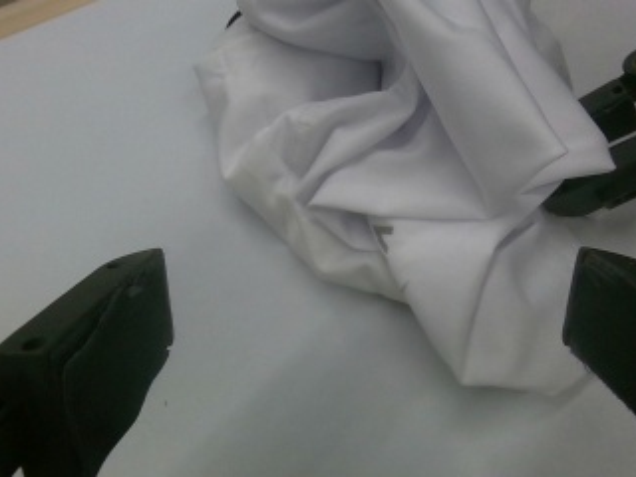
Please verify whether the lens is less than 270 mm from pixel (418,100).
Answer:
Yes
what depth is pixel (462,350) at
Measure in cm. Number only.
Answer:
11.8
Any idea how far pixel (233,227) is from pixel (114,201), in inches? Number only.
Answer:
2.2
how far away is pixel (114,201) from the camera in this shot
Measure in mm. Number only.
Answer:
185
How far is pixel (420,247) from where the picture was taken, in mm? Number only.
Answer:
126
